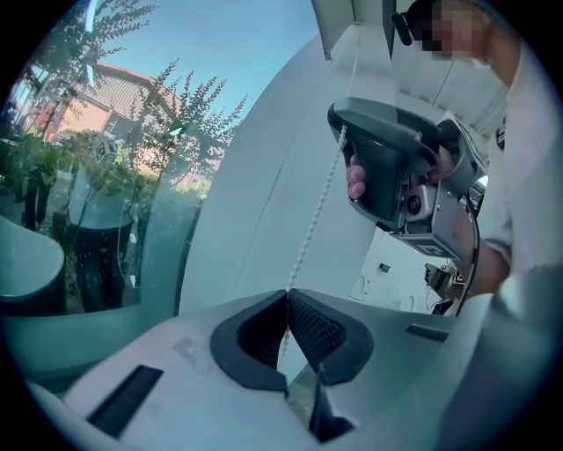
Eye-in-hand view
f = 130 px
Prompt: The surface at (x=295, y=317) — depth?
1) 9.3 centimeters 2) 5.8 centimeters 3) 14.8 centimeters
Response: 1) 9.3 centimeters

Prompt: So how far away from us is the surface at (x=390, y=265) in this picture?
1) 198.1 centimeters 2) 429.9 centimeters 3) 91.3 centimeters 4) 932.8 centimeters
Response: 1) 198.1 centimeters

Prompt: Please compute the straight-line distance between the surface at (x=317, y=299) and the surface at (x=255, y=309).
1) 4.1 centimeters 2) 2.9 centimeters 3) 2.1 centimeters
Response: 1) 4.1 centimeters

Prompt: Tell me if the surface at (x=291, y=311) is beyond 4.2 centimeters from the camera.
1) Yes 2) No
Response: 1) Yes

